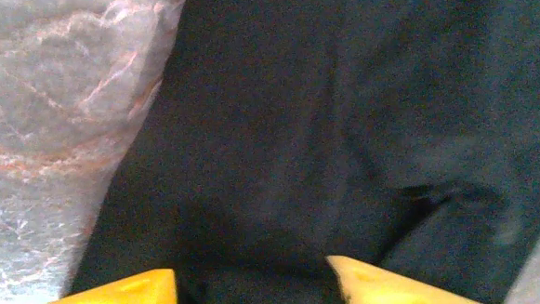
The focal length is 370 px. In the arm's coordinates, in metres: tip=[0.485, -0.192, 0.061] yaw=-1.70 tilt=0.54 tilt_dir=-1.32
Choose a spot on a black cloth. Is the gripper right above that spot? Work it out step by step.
Black cloth: pixel (349, 108)
Where the gripper would land: (201, 226)
Offset right in the image ≈ 0.062 m
Offset up in the image ≈ 0.033 m
Image right, in the arm's axes = (cos(yaw), sin(yaw)) = (cos(-1.70), sin(-1.70)) = (-0.129, -0.992)
Image up, in the arm's axes = (-sin(yaw), cos(yaw)) = (0.992, -0.129)
Move = offset right · image right + offset up · image up = 0.062 · (-0.129, -0.992) + 0.033 · (0.992, -0.129) = (0.025, -0.066) m
Target = tip + move = (0.485, -0.192) + (0.025, -0.066) = (0.510, -0.258) m
Length of the move = √(0.025² + (-0.066)²) = 0.071 m
Lined up (within 0.02 m)? 0.071 ≥ 0.02, so no
